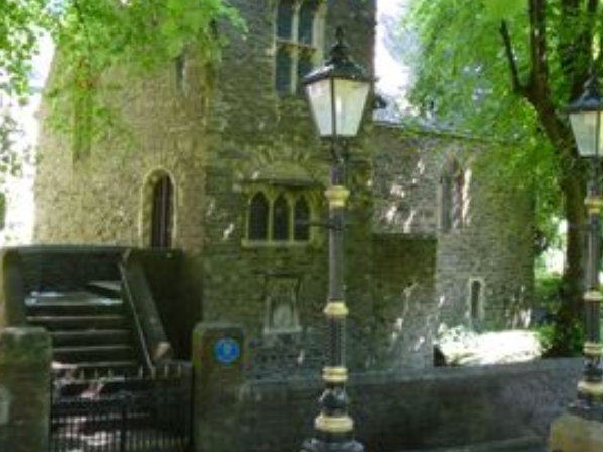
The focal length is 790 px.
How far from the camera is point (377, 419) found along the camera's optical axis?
33.3ft

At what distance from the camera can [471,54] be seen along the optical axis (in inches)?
509

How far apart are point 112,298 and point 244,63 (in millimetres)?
4767

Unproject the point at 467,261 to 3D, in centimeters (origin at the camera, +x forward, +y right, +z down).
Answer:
(2280, 479, 104)

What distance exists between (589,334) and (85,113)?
10028 millimetres

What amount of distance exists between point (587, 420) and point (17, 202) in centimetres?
1031

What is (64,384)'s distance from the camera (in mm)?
9731

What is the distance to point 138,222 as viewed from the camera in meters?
16.4

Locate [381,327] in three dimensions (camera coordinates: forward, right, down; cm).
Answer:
(1608, 163, 207)

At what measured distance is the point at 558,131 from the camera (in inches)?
461

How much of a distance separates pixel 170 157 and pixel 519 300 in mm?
13082

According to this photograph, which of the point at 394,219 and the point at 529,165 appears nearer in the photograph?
the point at 529,165

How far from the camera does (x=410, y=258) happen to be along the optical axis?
52.9ft

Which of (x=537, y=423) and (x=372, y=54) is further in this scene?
(x=372, y=54)

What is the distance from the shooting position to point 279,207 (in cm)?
1489

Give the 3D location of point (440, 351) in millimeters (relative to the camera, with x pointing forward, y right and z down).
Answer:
(17907, 3139, 2828)

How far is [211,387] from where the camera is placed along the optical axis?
9359 millimetres

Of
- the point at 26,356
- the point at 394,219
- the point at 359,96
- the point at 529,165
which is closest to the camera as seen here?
the point at 359,96

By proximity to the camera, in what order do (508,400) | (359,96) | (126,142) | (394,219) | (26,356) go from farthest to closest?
(394,219) → (126,142) → (508,400) → (26,356) → (359,96)

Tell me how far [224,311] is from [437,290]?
363 inches

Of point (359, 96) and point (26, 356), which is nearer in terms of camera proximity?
point (359, 96)

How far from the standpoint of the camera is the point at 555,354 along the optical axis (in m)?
12.9

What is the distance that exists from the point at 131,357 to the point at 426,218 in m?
11.4
